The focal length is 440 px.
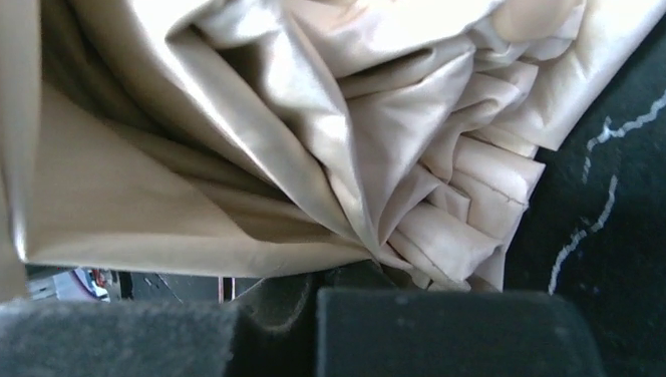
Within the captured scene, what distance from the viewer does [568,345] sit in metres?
0.030

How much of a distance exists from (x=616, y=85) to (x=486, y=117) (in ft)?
0.086

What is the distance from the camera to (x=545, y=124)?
9.3 cm

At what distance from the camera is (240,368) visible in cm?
4.0

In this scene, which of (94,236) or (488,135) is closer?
(94,236)

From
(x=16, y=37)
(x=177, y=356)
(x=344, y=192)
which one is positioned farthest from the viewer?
(x=344, y=192)

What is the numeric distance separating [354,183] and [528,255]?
0.052 meters

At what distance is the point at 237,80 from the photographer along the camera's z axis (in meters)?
0.083

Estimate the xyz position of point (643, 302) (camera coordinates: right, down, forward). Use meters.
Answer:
(0.067, 0.025, 0.090)

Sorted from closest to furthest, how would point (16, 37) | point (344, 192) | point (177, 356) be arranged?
point (177, 356)
point (16, 37)
point (344, 192)

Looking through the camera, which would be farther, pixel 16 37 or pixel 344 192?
pixel 344 192

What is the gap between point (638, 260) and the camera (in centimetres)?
8.9

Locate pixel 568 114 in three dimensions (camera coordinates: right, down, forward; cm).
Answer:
(5.0, -1.6, 9.0)

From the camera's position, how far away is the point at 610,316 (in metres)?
0.096

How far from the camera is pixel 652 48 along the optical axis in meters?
0.079

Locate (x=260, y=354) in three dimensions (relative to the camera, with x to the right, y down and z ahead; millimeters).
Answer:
(-7, 17, 45)

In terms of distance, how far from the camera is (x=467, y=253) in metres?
0.103

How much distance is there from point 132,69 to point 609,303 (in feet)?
0.375

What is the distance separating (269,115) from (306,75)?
0.011 m

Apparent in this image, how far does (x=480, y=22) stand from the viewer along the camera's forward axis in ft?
0.252

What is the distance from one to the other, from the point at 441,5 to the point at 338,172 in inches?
1.47

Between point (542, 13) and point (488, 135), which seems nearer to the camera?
point (542, 13)
